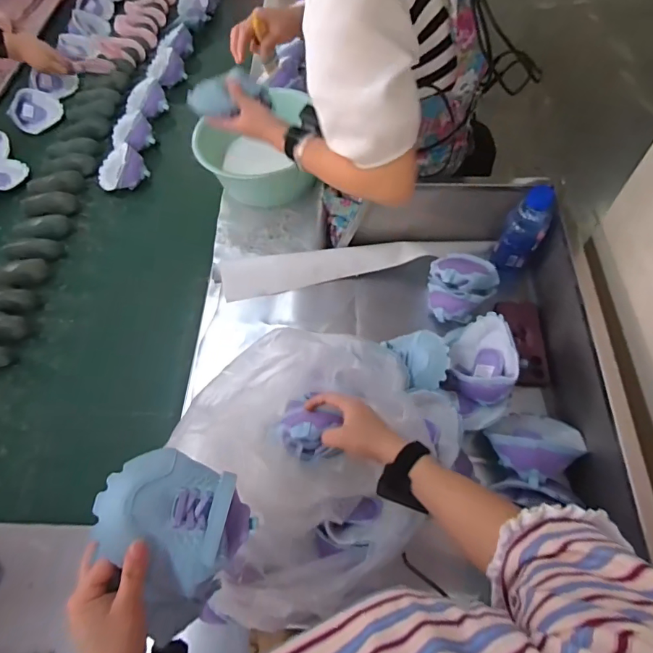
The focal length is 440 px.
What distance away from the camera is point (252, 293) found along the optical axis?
0.94m

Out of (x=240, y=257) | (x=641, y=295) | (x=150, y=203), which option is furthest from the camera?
(x=150, y=203)

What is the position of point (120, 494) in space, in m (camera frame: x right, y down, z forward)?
(-0.190, 0.155, 0.408)

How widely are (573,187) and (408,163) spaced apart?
5.307 feet

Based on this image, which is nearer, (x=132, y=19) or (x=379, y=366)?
(x=379, y=366)

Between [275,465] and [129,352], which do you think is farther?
[129,352]

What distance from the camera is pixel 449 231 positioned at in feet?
2.89

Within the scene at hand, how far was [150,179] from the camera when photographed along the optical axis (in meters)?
1.18

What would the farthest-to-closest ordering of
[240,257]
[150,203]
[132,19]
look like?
1. [132,19]
2. [150,203]
3. [240,257]

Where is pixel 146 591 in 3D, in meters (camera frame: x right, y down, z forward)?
(-0.166, 0.245, 0.409)

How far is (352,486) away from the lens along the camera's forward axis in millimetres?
614

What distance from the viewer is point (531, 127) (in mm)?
2282

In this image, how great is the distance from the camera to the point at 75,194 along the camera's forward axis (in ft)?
3.85

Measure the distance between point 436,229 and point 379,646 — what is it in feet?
2.42

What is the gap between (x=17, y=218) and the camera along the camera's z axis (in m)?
1.14

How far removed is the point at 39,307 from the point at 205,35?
107.6cm

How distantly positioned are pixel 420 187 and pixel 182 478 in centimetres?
66.0

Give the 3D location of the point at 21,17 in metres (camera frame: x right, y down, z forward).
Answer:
(-1.123, -1.139, 1.629)

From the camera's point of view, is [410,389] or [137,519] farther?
[410,389]

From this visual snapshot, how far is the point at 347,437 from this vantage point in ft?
1.80

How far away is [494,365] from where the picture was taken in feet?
2.33

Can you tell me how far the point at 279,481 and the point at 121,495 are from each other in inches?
8.66

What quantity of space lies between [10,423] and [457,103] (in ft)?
3.24
